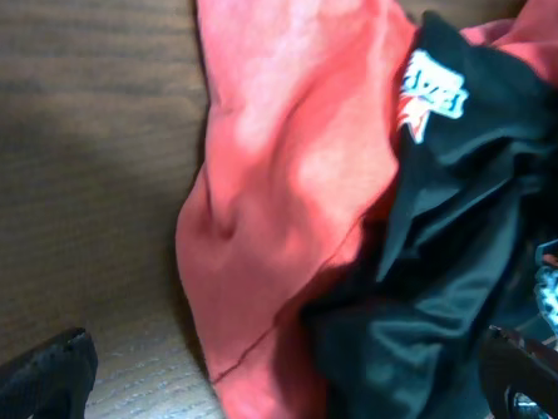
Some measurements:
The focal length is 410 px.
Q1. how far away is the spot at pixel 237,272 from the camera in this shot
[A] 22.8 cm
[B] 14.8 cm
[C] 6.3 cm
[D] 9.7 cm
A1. B

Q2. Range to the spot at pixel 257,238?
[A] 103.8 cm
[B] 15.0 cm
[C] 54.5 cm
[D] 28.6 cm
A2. B

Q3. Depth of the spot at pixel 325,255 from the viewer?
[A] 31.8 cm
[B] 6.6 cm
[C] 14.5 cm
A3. C

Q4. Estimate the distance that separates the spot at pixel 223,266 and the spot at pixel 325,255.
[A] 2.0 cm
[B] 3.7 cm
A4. B

